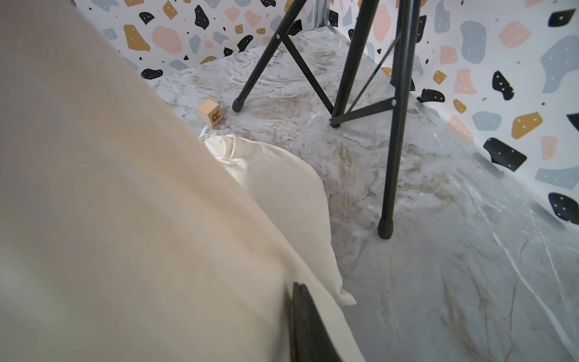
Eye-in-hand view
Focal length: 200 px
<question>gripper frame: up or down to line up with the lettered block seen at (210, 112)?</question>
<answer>Up.</answer>
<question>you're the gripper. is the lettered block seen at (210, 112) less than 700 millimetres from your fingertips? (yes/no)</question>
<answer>Yes.</answer>
